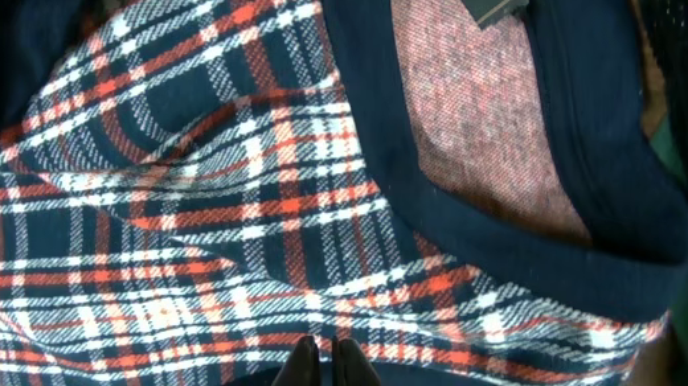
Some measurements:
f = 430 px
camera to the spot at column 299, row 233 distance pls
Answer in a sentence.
The estimated depth of the spot at column 299, row 233 from the camera is 0.138 meters.

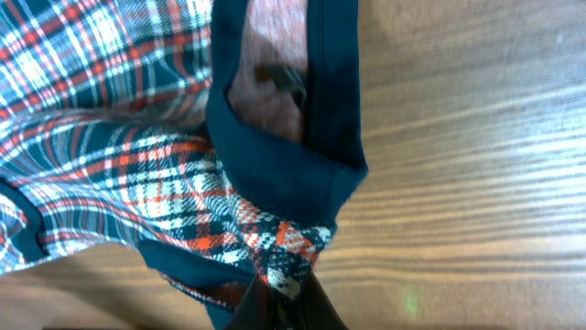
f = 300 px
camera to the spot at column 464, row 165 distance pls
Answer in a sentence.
The estimated depth of the spot at column 464, row 165 from the camera is 0.192 meters.

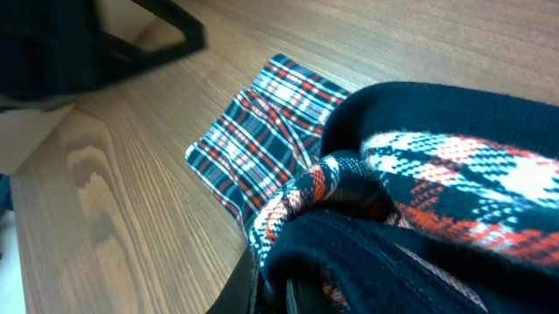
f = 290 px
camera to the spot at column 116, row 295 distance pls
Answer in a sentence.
The estimated depth of the spot at column 116, row 295 from the camera is 0.349 meters.

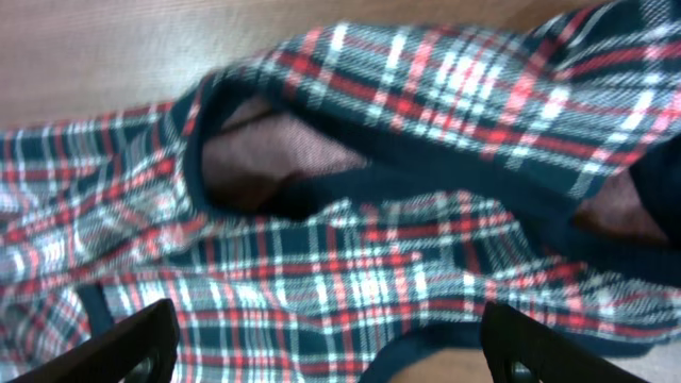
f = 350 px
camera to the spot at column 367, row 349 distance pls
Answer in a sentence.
The estimated depth of the spot at column 367, row 349 from the camera is 0.232 meters.

